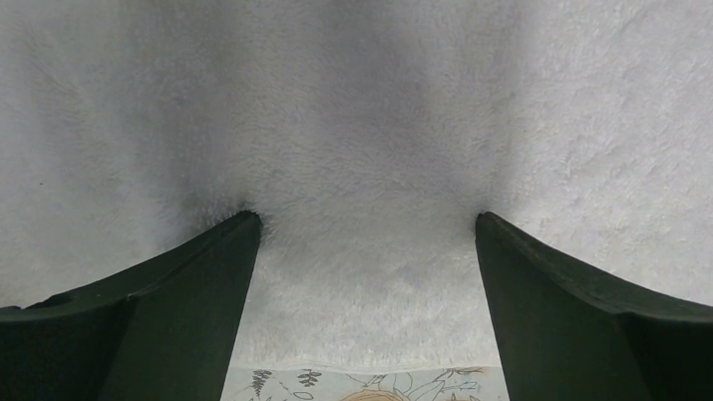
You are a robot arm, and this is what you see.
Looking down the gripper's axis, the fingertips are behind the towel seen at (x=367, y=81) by 24 millimetres.
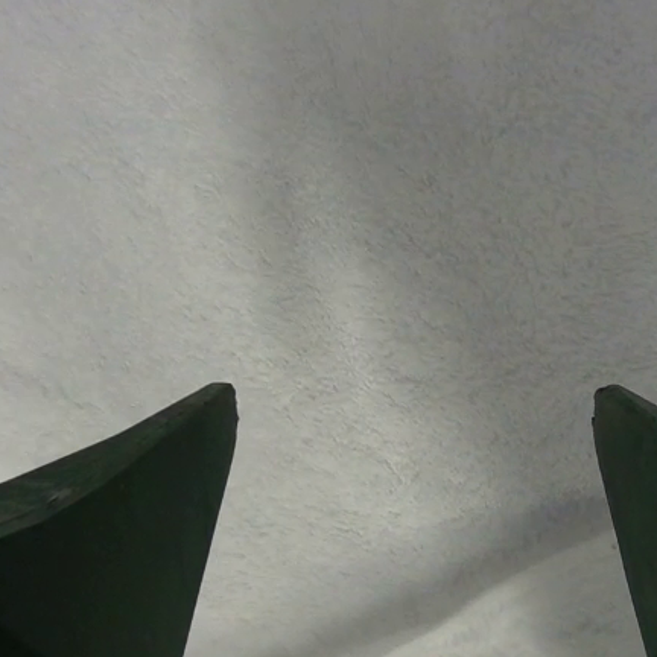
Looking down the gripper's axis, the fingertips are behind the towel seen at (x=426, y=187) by 77 millimetres.
